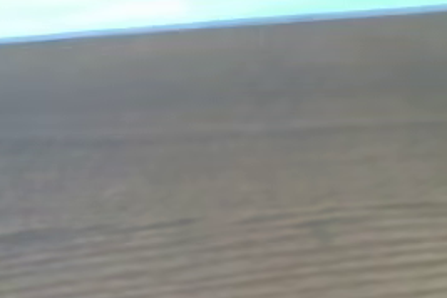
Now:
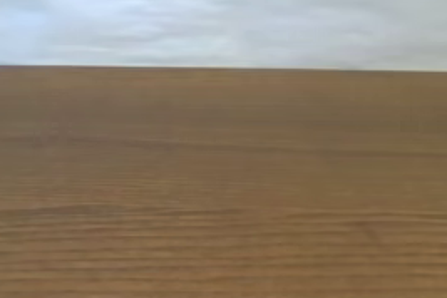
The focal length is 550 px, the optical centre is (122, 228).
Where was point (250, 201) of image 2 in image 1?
[202, 207]
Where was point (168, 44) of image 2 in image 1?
[108, 8]
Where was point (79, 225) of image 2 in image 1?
[32, 255]
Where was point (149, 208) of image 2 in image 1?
[101, 226]
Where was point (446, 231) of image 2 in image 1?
[395, 225]
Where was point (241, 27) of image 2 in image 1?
out of view
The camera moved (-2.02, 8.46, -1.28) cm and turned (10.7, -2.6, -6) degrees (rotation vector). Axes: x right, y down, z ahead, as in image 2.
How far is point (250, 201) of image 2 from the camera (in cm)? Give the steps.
Same point in image 1: (202, 207)
Lens distortion: small
Corrected for the turn = (202, 207) rotated by (-10.7, 2.6, 6) degrees = (225, 320)
Shift in y = 320 - 201 = 119 px
Pixels from centre = 320 - 228 = 92 px
Depth = (focal length × move down - pixels from centre × move ahead) / shift = (550 × 8.46 - 92 × (-1.28)) / 119 = (4653 - (-117.76)) / 119 = 4770.76 / 119 = 40.1 cm
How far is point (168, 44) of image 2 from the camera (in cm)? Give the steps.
Same point in image 1: (108, 8)
Lens distortion: small
Corrected for the turn = (108, 8) rotated by (-10.7, 2.6, 6) degrees = (150, 121)
Shift in y = 121 - 44 = 77 px
Pixels from centre = 121 - 228 = -107 px
Depth = (focal length × move down - pixels from centre × move ahead) / shift = (550 × 8.46 - (-107) × (-1.28)) / 77 = (4653 - 136.96) / 77 = 4516.04 / 77 = 58.6 cm
